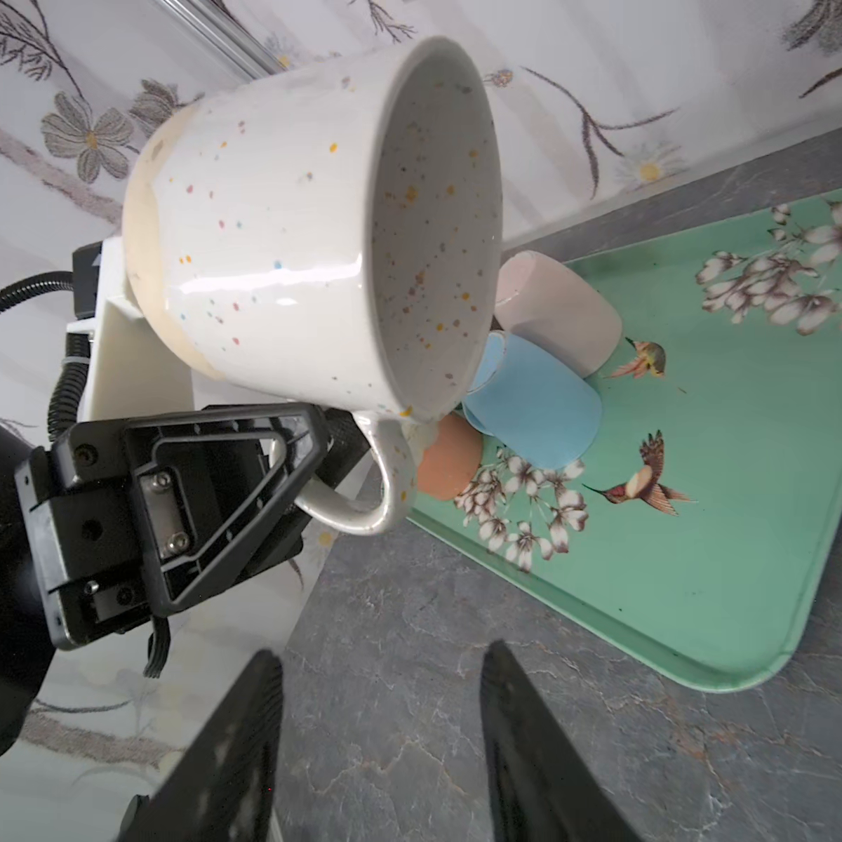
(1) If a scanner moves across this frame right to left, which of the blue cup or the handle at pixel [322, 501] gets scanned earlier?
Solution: the blue cup
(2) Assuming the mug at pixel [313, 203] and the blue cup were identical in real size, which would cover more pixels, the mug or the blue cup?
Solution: the mug
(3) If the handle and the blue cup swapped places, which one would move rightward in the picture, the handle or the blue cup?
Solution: the handle
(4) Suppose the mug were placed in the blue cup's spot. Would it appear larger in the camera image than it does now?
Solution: no
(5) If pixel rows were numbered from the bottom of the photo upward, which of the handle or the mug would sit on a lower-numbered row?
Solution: the handle
